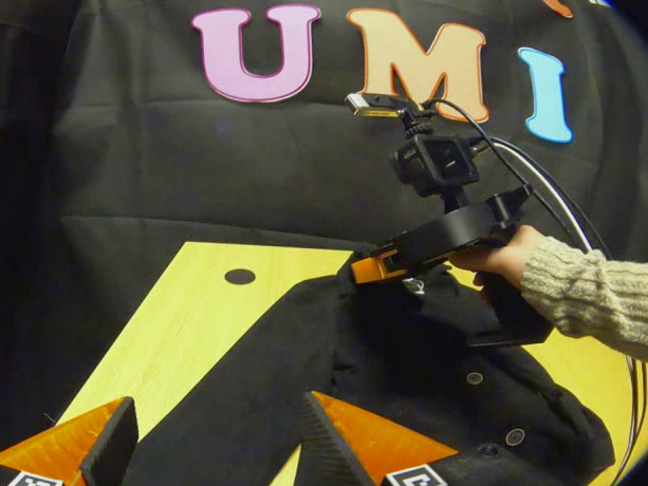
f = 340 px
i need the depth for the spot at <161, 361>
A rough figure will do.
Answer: Depth: 32cm.
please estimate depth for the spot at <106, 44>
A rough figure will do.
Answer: Maybe 58cm.
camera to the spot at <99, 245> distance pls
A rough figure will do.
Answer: Somewhere near 73cm.
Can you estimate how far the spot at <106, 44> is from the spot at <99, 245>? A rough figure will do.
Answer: roughly 63cm
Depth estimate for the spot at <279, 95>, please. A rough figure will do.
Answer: Roughly 70cm from the viewpoint.
